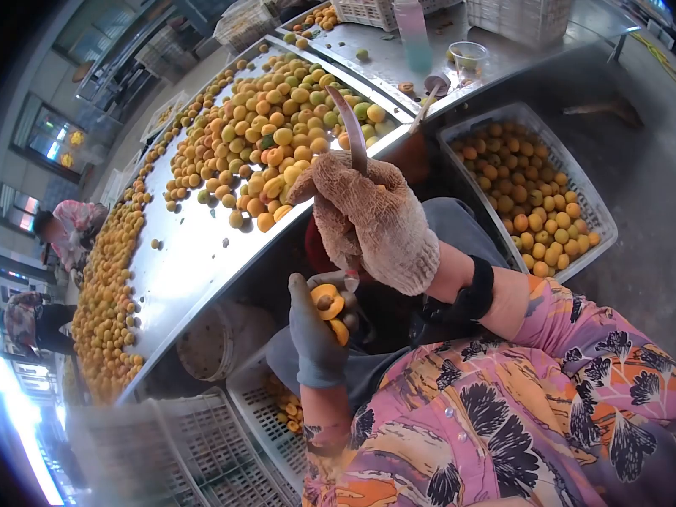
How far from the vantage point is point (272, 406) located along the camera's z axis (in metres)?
0.760

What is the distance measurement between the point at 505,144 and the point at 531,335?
0.674m

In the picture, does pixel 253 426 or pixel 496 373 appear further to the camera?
pixel 253 426

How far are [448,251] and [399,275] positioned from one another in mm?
47

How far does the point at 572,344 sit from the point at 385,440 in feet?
0.677

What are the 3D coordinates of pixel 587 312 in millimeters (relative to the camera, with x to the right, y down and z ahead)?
(238, 55, 158)

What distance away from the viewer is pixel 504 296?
0.189 m

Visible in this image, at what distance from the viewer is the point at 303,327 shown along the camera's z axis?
0.904ft

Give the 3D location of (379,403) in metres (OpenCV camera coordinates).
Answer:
(0.045, 0.172, 0.261)

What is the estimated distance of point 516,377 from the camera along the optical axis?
16.0 cm

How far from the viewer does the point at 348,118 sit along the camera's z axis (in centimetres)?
15.2

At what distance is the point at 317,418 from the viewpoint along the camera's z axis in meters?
0.272

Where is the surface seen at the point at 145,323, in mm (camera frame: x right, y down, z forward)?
(-750, 256, 773)

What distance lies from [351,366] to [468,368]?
0.923 feet

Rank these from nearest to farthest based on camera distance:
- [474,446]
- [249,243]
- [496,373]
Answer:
1. [474,446]
2. [496,373]
3. [249,243]

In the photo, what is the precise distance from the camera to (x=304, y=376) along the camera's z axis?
277 millimetres

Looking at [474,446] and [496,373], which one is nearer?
[474,446]

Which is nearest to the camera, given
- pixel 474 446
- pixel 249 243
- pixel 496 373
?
pixel 474 446

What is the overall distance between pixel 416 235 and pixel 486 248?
313 millimetres

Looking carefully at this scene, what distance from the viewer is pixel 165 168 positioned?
966 mm

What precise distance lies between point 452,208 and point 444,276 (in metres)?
0.284

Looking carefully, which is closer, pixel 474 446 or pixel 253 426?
pixel 474 446

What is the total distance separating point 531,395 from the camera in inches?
5.27
